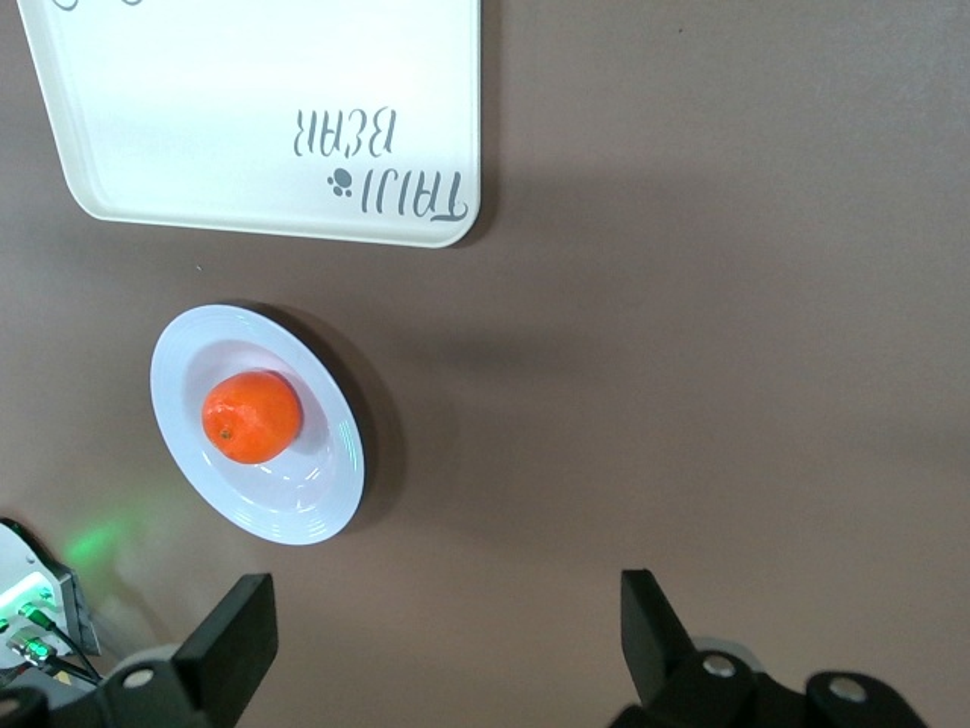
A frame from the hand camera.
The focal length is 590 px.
the plate @ (328, 508) ahead of fingertips along the gripper's axis = 316mm.
gripper lateral delta to the plate @ (328, 508) = 120mm to the left.
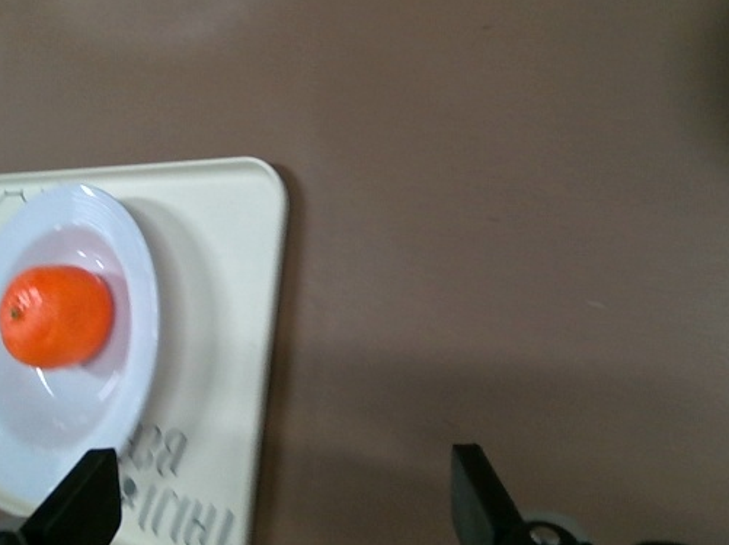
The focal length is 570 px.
the pale plate @ (134, 279) ahead of fingertips along the gripper's axis = 229mm.
gripper lateral delta to the cream bear-print tray @ (220, 263) = 55mm to the left.
